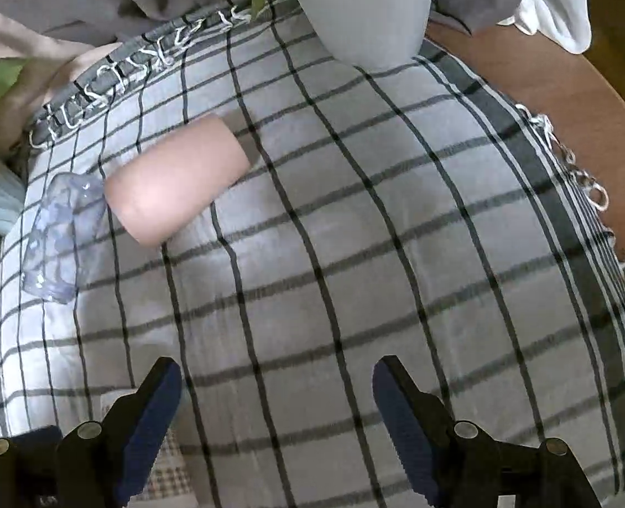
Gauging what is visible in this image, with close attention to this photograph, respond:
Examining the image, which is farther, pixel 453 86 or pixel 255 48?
pixel 255 48

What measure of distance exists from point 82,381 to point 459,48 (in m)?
0.52

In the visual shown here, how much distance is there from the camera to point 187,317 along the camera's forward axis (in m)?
0.25

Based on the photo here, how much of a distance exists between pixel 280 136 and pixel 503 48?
0.28 meters

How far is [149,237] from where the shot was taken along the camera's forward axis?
24.3 centimetres

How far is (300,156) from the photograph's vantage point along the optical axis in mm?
282

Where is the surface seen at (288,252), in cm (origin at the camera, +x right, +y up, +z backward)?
(-1.8, 0.1, -25.5)

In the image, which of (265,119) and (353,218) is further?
(265,119)

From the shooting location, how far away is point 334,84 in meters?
0.30

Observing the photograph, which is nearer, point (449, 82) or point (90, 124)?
point (449, 82)

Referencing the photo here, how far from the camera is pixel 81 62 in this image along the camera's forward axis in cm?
37.0

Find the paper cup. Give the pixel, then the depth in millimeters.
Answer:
(170,468), 179 millimeters

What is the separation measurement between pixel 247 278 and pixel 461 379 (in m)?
0.17

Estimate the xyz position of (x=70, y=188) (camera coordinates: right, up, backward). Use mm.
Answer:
(-227, 66, -260)

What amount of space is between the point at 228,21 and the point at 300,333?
397 millimetres

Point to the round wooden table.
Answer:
(604, 127)

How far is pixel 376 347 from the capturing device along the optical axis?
218 millimetres

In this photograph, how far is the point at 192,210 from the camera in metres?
0.26

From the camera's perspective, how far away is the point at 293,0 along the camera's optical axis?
35.2 centimetres
